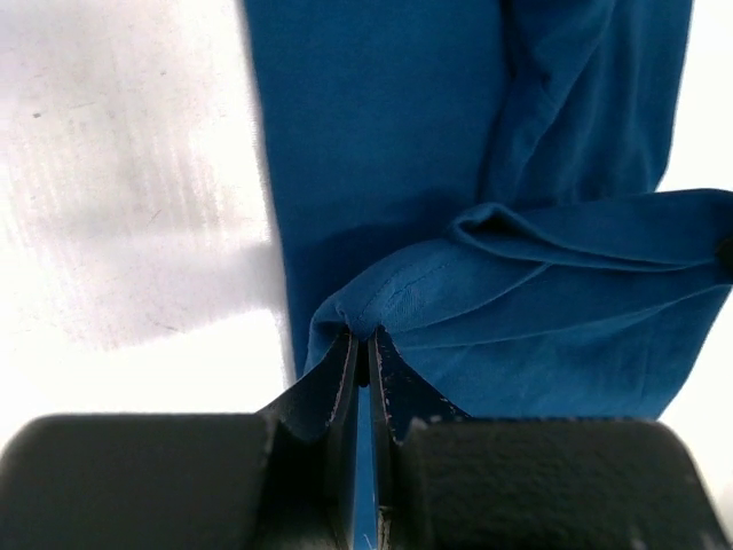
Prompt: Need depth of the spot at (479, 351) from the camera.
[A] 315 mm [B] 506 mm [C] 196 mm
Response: [C] 196 mm

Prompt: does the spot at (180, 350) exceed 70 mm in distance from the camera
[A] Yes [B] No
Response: [A] Yes

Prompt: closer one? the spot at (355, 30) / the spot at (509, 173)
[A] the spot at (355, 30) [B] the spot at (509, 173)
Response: [A] the spot at (355, 30)

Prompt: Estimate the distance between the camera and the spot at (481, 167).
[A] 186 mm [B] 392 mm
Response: [A] 186 mm

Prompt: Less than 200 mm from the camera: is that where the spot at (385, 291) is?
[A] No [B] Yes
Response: [B] Yes

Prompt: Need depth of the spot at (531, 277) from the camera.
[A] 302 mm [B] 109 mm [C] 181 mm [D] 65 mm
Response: [C] 181 mm

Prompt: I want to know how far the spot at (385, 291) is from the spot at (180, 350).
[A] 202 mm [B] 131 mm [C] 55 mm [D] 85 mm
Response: [D] 85 mm

